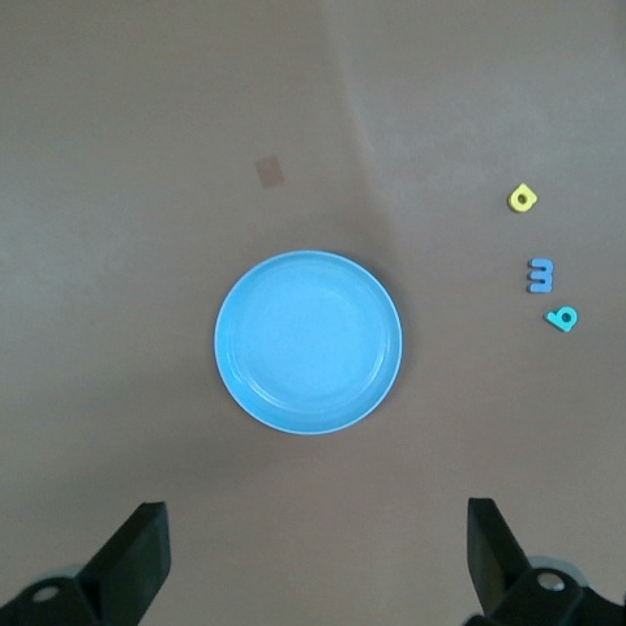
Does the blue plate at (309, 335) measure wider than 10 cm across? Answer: Yes.
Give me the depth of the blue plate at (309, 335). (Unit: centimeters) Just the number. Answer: 55.4
